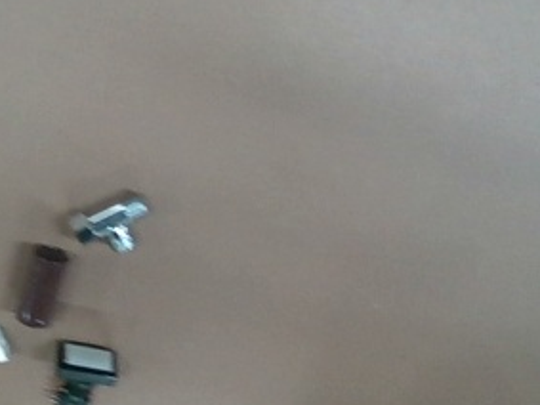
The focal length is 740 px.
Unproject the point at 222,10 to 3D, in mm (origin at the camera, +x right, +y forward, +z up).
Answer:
(-37, 559, 145)

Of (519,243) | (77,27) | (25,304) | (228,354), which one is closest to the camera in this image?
(77,27)

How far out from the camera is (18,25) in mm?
520

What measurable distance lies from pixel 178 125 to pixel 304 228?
147 mm

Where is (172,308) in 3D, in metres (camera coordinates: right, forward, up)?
(-0.085, 0.637, -0.092)

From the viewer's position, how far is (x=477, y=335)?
0.744m

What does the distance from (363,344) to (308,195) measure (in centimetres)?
16.8

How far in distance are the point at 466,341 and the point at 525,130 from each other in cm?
21.4

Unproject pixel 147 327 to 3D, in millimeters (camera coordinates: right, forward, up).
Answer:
(-107, 637, -109)

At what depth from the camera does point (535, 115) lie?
672 mm

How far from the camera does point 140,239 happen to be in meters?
0.606

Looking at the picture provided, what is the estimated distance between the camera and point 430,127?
0.645 meters

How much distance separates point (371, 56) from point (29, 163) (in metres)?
0.285

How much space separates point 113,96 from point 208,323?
0.723 feet

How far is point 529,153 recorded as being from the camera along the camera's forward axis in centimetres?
68.4

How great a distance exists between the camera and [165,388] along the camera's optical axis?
664 millimetres

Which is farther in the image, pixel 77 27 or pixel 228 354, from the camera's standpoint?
pixel 228 354

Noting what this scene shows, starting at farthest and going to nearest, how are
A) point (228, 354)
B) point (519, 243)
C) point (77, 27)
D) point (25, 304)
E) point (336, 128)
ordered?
1. point (519, 243)
2. point (228, 354)
3. point (336, 128)
4. point (25, 304)
5. point (77, 27)

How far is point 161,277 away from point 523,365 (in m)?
0.397

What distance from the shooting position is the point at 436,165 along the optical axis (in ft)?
2.169

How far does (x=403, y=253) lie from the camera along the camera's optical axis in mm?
685

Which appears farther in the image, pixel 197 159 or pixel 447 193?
pixel 447 193

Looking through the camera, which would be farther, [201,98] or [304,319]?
[304,319]
